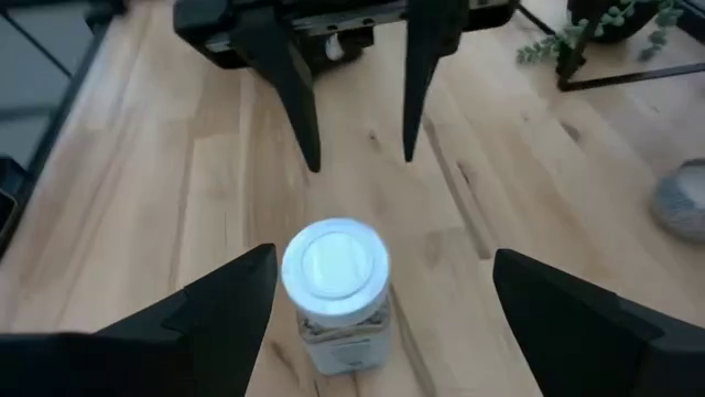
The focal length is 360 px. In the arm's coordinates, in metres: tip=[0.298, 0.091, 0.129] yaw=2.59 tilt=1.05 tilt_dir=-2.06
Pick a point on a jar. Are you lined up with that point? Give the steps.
Jar: at (335, 289)
Where the gripper would land, going straight down: (395, 376)
Error right in the picture ≈ -0.022 m
Error up in the picture ≈ 0.007 m
Picture right, in the arm's axes = (cos(yaw), sin(yaw)) = (cos(2.59), sin(2.59)) = (-0.852, 0.524)
Picture up, in the arm's axes = (-sin(yaw), cos(yaw)) = (-0.524, -0.852)
Move = error right × picture right + error up × picture up = -0.022 × (-0.852, 0.524) + 0.007 × (-0.524, -0.852) = (0.015, -0.017) m
Goal = tip + move = (0.298, 0.091) + (0.015, -0.017) = (0.313, 0.074) m
Distance to move = √(0.015² + (-0.017)²) = 0.023 m
Lined up (within 0.02 m)? 0.023 ≥ 0.02, so no
